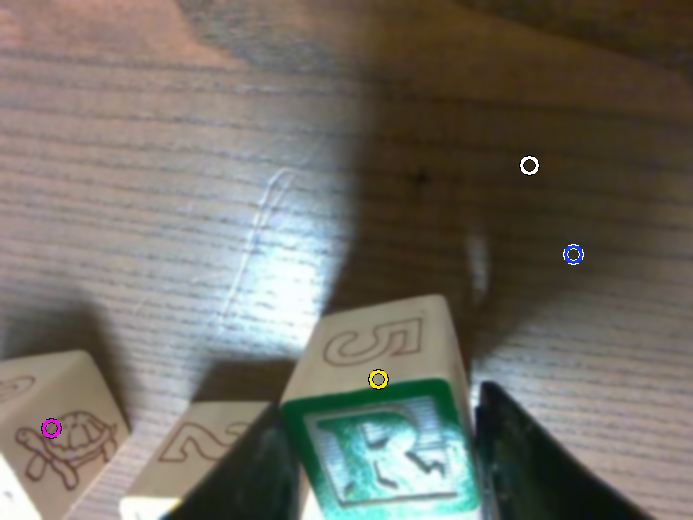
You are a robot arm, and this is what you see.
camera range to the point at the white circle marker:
8.8 centimeters.
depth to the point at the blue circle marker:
9.3 centimeters.
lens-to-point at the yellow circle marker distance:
7.7 centimeters.
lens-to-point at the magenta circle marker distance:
10.9 centimeters.
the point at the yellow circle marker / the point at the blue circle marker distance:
4.8 centimeters.
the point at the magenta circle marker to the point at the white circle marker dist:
11.8 centimeters.
